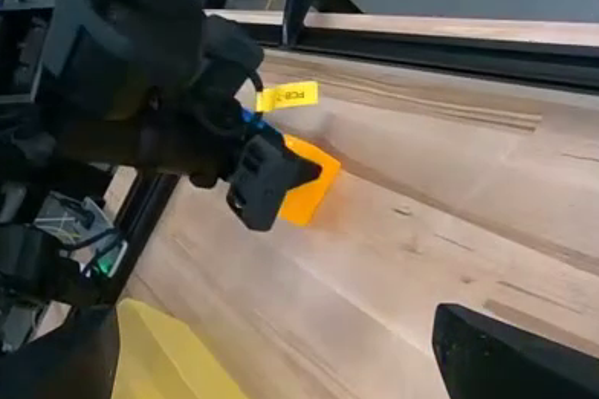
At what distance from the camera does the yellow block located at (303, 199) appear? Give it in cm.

41.9

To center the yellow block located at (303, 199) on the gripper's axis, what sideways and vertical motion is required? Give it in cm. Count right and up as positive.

(4.5, -6.0)

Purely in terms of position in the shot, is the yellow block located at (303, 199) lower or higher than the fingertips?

higher

